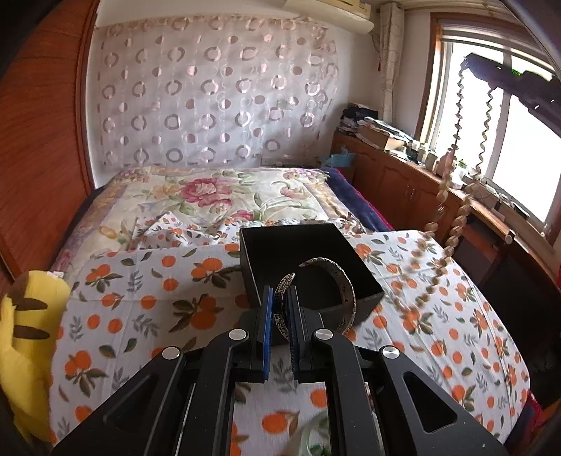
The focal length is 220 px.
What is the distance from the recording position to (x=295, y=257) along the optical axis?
0.941 feet

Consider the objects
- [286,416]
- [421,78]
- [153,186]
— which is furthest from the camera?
[421,78]

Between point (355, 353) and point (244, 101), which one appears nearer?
point (355, 353)

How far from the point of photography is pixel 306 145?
79.73 inches

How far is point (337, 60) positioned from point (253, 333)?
238.5 centimetres

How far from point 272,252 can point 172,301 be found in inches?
5.45

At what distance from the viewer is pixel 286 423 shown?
5.35 inches

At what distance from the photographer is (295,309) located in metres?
0.095

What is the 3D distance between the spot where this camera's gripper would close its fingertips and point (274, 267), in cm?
14.9

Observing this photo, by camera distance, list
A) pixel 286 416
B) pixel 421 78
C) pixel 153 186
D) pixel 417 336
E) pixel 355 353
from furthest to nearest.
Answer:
pixel 421 78 → pixel 153 186 → pixel 417 336 → pixel 286 416 → pixel 355 353

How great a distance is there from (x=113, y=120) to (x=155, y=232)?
1611 millimetres

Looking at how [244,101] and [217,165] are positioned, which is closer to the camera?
[244,101]

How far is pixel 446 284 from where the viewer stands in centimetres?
29.6

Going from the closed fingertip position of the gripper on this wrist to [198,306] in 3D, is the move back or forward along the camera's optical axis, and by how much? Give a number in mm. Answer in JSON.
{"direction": "forward", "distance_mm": 92}

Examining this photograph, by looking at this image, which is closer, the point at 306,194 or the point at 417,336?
the point at 417,336

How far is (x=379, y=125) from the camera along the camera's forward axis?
4.881 feet

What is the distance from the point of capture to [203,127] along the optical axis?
166.4cm

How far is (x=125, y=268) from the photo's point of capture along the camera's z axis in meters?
0.243

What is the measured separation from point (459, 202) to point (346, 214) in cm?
75.0

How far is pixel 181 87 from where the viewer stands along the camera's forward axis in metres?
1.361

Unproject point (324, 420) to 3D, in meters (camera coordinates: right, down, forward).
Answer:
(0.040, 0.162, 0.139)

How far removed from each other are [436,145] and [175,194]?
2138 mm

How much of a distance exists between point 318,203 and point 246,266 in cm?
88.2

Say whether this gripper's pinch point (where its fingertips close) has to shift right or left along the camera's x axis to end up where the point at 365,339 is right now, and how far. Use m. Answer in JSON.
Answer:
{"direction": "right", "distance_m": 0.097}

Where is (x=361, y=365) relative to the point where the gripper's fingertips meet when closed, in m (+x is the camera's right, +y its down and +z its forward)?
(0.030, 0.011, -0.066)

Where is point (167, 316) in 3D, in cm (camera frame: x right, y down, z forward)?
(-12.4, 8.6, 20.4)

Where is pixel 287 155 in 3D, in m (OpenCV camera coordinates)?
(0.071, -0.833, 2.046)
